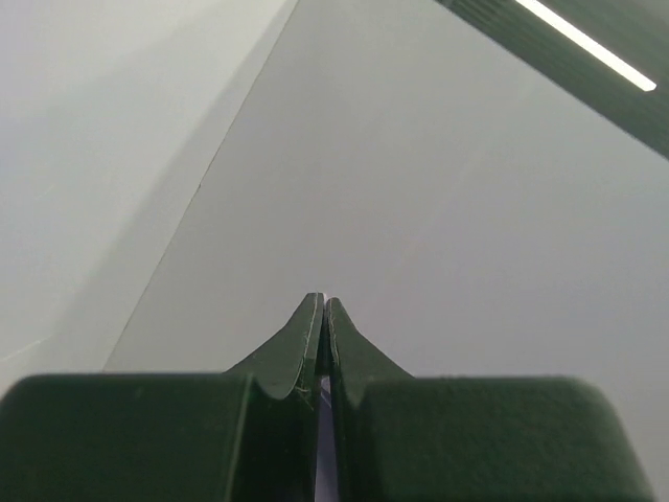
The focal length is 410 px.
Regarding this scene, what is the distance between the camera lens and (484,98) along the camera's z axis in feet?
2.21

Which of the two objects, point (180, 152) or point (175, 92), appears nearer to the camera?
point (175, 92)

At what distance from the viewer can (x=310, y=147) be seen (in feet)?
2.37

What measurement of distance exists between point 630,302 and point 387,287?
0.43m

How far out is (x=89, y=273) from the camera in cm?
53.9

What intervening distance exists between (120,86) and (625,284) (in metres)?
0.83

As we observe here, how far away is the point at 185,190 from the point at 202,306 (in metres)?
0.24

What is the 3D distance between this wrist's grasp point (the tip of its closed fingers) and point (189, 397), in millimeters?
118

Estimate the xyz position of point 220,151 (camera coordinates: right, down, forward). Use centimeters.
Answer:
(-19.2, -18.7, 73.8)

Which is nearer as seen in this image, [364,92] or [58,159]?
[58,159]

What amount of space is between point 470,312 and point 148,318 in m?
0.63

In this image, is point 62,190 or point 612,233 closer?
point 62,190

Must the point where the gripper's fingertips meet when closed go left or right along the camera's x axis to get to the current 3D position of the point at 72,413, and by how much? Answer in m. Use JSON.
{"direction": "left", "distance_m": 0.018}

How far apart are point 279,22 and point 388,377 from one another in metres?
0.73

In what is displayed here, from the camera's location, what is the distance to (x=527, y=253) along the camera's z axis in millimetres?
724

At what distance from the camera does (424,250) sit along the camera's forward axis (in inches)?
29.19

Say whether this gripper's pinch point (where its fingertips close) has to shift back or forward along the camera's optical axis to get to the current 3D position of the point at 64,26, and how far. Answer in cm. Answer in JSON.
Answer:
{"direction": "forward", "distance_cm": 15.6}

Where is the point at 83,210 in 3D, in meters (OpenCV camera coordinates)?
(-0.265, -0.048, 0.443)

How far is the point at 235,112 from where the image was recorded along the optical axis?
0.71 m

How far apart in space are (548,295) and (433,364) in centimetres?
24.5

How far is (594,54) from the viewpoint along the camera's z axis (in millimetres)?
1948

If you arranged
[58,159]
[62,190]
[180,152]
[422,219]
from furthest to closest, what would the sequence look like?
1. [422,219]
2. [180,152]
3. [62,190]
4. [58,159]

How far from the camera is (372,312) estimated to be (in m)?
0.78

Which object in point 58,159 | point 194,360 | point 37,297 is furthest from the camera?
point 194,360

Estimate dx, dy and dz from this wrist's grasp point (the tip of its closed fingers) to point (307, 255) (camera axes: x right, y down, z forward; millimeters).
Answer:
(-33, -16, 616)

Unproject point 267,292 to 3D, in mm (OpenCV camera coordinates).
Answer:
(-114, 72, 790)

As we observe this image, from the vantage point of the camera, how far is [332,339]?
0.324 ft
